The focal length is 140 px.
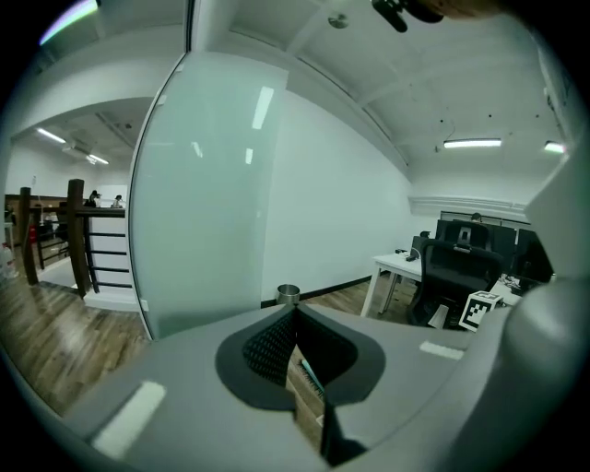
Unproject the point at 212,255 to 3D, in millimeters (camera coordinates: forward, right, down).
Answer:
(841, -542, 132)

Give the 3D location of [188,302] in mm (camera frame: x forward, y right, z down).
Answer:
(769, -730, 464)

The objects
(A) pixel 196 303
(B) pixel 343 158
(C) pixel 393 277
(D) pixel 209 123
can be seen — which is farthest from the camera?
(B) pixel 343 158

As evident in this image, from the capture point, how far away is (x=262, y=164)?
90.2 cm

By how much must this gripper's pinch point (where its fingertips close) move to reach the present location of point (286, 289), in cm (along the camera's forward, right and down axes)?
(133.2, -9.1, 52.2)

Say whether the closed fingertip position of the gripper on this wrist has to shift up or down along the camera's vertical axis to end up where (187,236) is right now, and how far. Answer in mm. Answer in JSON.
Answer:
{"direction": "up", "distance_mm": 51}

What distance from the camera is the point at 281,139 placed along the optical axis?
4.051ft

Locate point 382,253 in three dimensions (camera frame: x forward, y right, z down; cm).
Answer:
(258.2, 183.1, 37.4)

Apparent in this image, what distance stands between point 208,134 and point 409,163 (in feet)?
16.758

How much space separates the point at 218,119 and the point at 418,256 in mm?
2093

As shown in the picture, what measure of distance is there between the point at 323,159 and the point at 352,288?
1977 millimetres

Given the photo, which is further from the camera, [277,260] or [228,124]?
[277,260]

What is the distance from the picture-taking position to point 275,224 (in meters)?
1.330

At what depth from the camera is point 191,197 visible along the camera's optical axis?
0.730 meters

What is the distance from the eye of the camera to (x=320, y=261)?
1703 millimetres

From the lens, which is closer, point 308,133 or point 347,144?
point 308,133

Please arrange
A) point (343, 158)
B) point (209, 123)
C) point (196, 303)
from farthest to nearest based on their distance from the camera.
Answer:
1. point (343, 158)
2. point (196, 303)
3. point (209, 123)

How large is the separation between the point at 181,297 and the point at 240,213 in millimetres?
716

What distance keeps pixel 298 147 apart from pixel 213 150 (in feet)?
3.014

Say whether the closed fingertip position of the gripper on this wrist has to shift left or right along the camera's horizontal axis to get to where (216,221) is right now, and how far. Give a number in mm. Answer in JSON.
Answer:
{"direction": "left", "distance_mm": 513}

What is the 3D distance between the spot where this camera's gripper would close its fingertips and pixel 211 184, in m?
0.933

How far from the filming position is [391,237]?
8.928 ft

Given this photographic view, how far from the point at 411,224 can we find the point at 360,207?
2.903m

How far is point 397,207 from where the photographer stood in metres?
2.759

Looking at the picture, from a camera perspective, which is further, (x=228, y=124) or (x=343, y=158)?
(x=343, y=158)

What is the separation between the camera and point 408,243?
11.432ft

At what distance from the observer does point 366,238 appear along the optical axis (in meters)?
2.172
